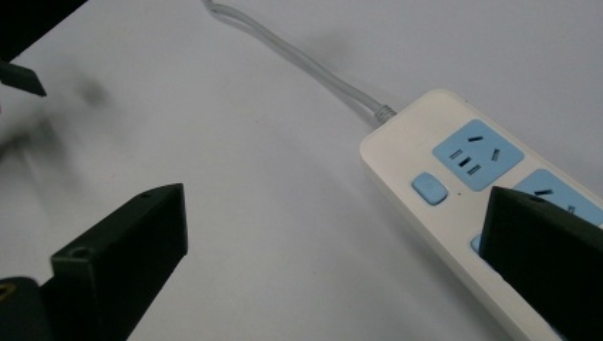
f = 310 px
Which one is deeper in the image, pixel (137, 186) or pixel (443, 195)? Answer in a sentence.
Pixel (137, 186) sits farther back.
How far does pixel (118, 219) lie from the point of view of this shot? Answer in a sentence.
That's 0.072 m.
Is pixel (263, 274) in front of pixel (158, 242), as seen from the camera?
No.
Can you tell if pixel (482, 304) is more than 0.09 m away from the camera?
Yes.
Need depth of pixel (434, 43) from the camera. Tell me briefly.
Roughly 0.244 m from the viewpoint.
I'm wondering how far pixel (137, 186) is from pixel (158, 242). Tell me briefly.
approx 0.222 m
